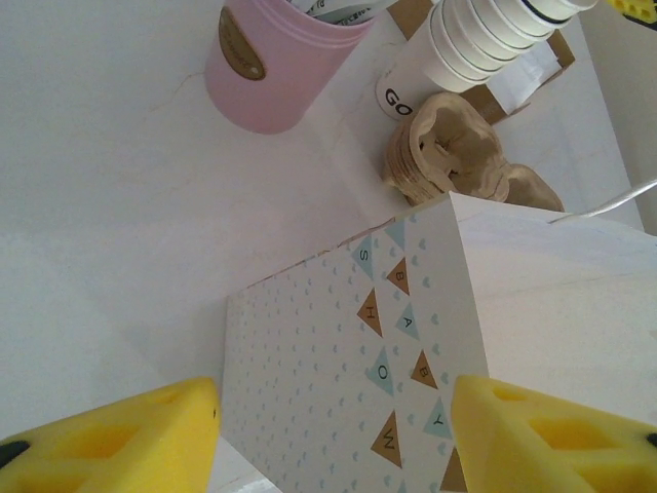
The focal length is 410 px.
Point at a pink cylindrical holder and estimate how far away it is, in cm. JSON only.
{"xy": [274, 55], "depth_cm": 28.9}
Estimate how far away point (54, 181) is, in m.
0.308
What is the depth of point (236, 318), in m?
0.300
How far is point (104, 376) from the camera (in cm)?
29.6
